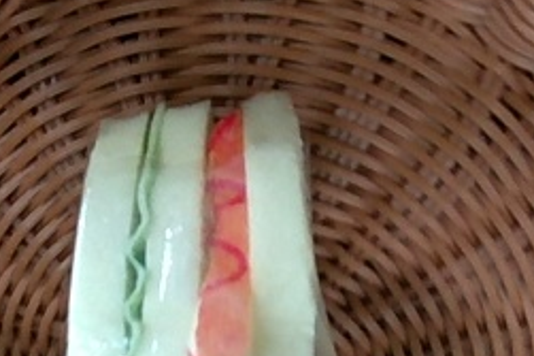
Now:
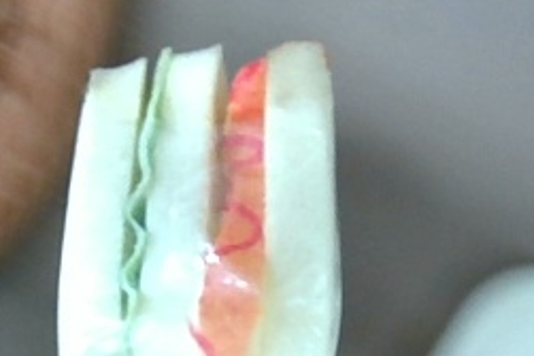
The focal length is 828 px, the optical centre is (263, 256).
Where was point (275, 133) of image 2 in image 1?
moved
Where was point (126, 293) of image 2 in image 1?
moved
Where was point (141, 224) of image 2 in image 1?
moved
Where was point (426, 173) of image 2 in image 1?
out of view
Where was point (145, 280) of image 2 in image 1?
moved
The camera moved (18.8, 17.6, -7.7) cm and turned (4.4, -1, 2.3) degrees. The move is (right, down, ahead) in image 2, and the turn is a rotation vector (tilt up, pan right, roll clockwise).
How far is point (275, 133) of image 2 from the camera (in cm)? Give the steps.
Same point in image 1: it moved, so can't triangulate
Depth ≈ 13.6 cm
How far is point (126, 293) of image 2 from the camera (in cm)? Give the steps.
Same point in image 1: it moved, so can't triangulate
Depth ≈ 12.9 cm
